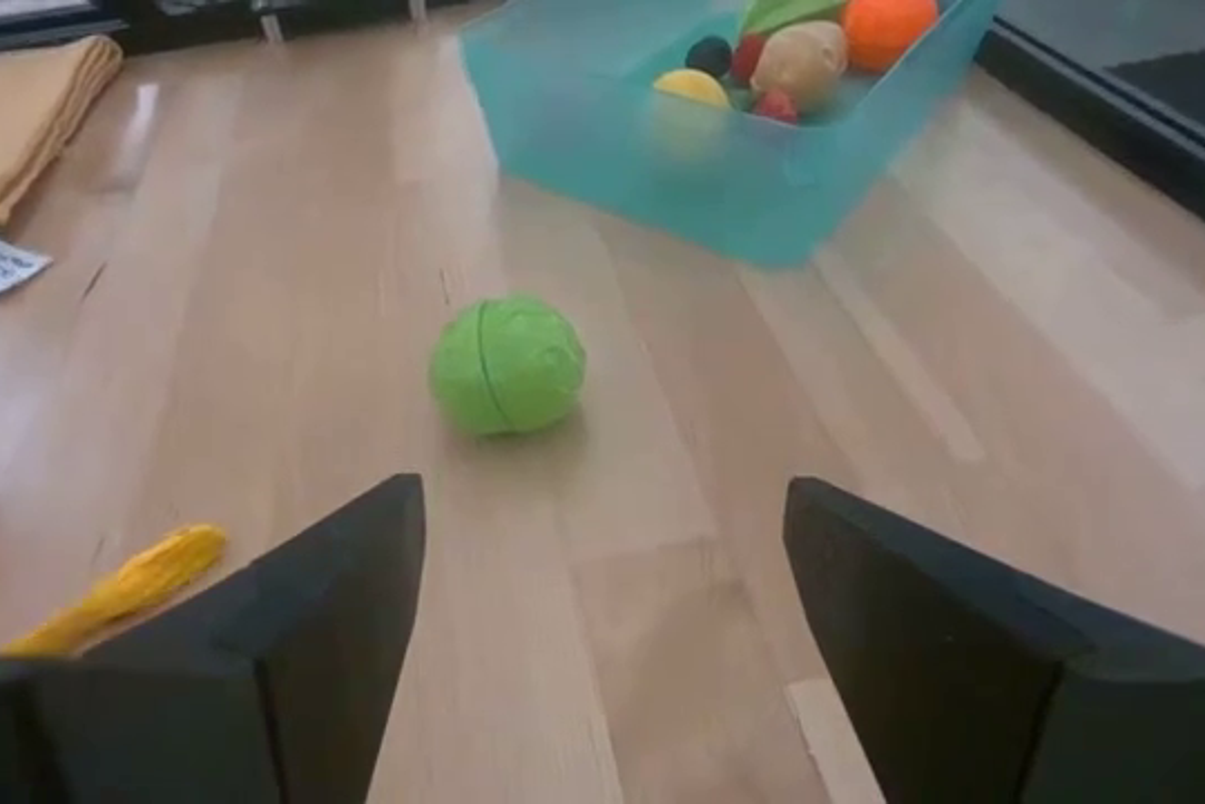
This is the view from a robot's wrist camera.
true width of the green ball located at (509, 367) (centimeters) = 5
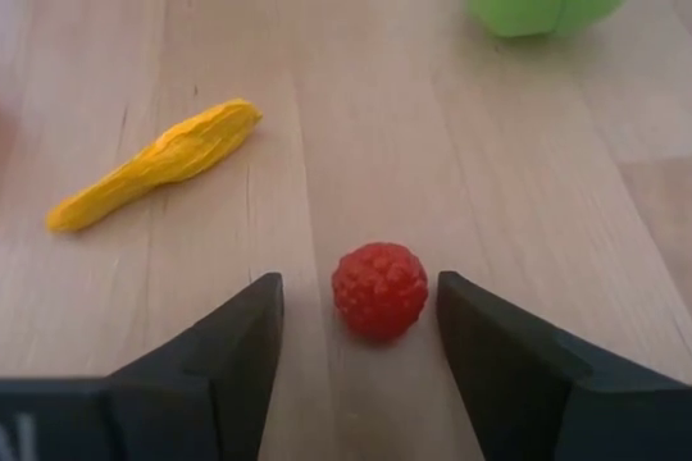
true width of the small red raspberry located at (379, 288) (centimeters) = 2
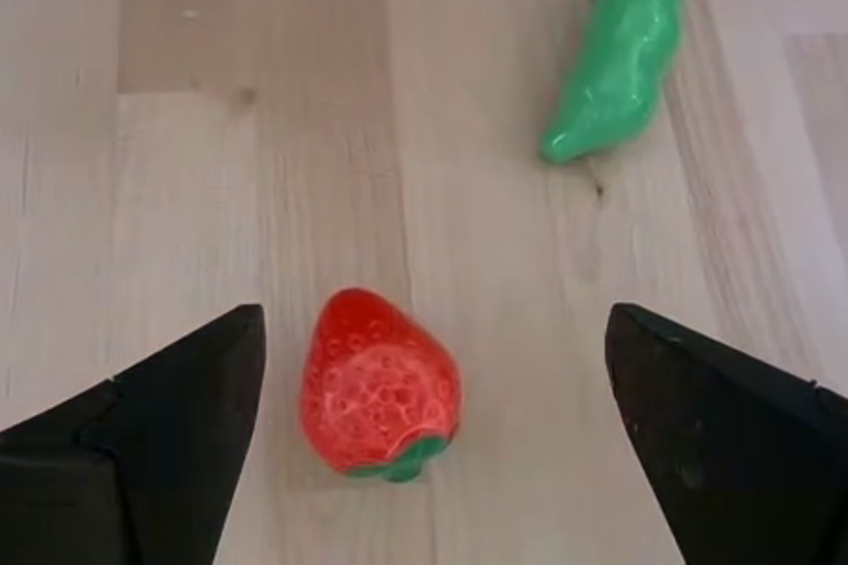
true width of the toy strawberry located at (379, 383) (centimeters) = 4
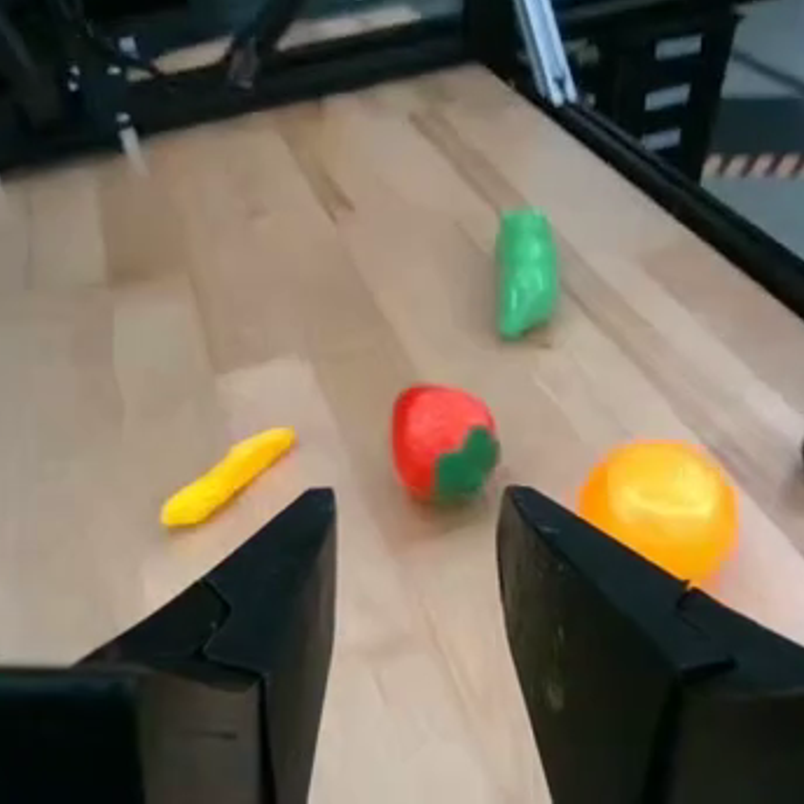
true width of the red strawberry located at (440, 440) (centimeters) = 4
